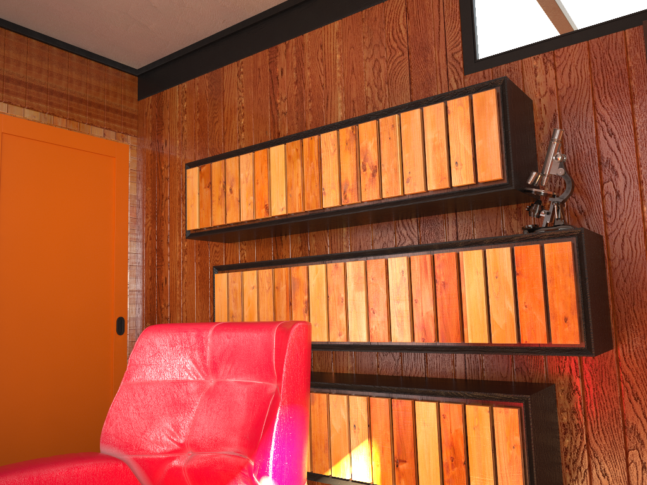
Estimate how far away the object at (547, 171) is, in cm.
189.0
